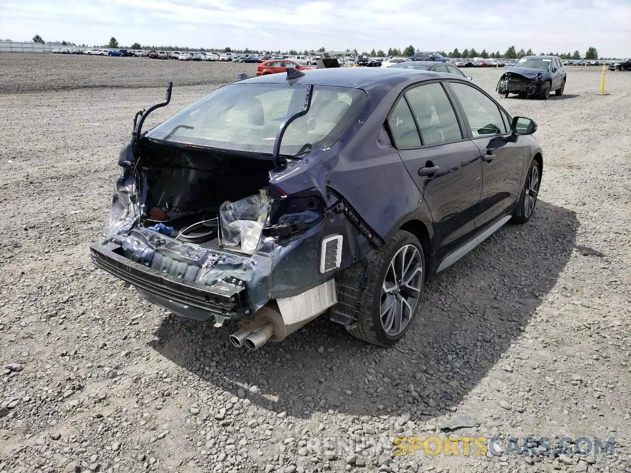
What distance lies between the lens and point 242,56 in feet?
213

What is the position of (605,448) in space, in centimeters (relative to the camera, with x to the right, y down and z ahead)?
(150, 109, 253)

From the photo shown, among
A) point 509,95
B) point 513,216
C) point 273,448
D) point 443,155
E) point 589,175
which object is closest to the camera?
point 273,448

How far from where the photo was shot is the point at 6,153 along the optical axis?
8516mm

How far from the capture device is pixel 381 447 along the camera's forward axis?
2.56 metres

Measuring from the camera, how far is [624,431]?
2.64 metres

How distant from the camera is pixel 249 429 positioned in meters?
2.67

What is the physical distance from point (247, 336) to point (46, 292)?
2198 millimetres

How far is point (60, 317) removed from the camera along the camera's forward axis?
12.1ft

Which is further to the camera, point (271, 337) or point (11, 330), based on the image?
point (11, 330)

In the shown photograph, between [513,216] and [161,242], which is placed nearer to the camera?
[161,242]

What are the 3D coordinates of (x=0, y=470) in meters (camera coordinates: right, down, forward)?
(-1.53, 1.14, 2.39)

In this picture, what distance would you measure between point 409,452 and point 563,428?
873 millimetres

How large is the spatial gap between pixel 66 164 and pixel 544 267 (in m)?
7.13

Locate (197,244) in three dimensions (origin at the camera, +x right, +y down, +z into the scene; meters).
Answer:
(-0.79, 0.05, 3.30)

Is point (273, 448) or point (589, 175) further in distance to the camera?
point (589, 175)

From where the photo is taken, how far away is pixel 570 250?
5016 millimetres

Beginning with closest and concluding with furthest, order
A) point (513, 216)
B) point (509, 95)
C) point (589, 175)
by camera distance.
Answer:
point (513, 216)
point (589, 175)
point (509, 95)

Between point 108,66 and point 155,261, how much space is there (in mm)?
37750

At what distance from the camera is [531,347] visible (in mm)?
3402

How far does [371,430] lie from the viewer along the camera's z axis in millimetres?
2658

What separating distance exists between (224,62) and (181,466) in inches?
2295

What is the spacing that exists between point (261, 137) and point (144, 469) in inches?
81.4
